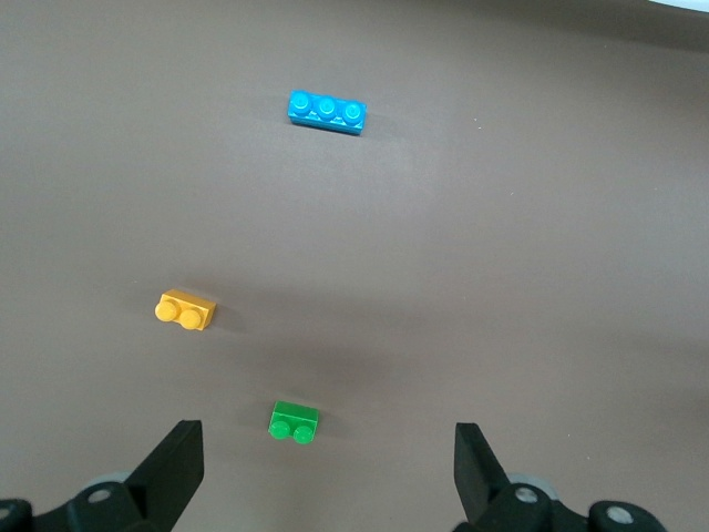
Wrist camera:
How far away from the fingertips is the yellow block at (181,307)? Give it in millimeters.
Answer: 444 mm
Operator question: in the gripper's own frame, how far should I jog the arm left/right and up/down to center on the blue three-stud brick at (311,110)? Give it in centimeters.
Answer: left 4.7 cm, then up 22.7 cm
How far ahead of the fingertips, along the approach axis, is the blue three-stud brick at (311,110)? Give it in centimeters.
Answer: 38.5 cm
